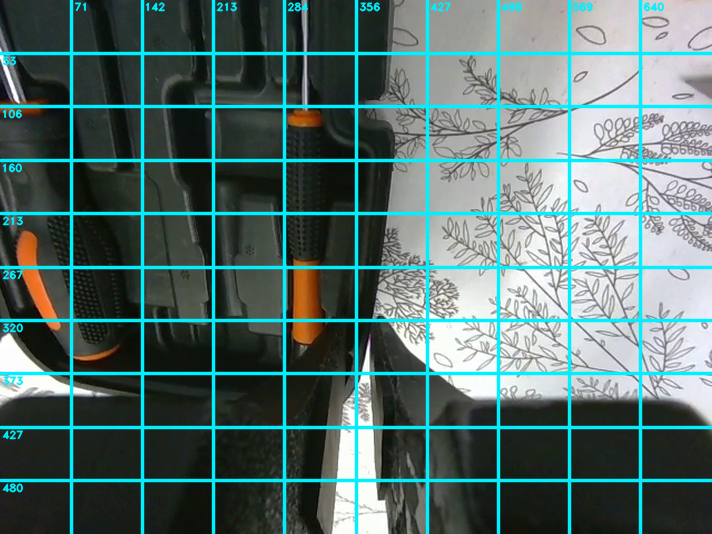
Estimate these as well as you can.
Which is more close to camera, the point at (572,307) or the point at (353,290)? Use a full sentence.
Weighing the point at (572,307) against the point at (353,290) for camera distance, the nearer is the point at (353,290).
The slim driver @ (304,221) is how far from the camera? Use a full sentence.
The distance between the lens and the slim driver @ (304,221) is 13.2 cm.
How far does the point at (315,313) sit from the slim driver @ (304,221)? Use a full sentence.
Taking depth into account, the slim driver @ (304,221) and the point at (315,313) are 3.2 cm apart.
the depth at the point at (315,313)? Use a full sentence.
The distance from the camera to the point at (315,313) is 14.6 cm.
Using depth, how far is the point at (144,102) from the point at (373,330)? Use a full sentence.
A straight line from the point at (144,102) to the point at (373,330) would be 9.8 cm long.
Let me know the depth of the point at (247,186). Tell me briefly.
The point at (247,186) is at a depth of 13.7 cm.
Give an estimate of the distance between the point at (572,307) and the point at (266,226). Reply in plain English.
Straight-line distance, the point at (572,307) to the point at (266,226): 11.4 cm.
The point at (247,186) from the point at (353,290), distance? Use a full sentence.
The estimated distance from the point at (353,290) to the point at (247,186) is 4.7 cm.
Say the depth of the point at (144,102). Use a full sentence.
From the look of it, the point at (144,102) is 12.8 cm from the camera.
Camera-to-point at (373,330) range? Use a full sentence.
The distance from the camera to the point at (373,330) is 14.2 cm.
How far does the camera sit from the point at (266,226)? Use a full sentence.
The camera is separated from the point at (266,226) by 13.8 cm.
